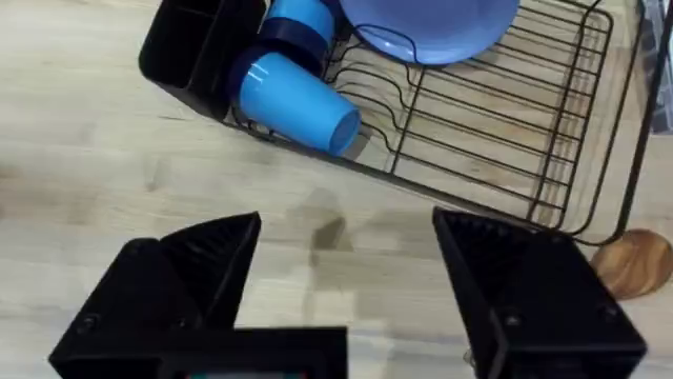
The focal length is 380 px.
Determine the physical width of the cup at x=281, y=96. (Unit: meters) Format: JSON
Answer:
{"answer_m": 0.064}
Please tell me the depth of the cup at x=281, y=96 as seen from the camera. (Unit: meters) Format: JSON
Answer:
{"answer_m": 0.359}
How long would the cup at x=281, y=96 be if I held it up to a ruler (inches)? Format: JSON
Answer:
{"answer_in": 5.3}
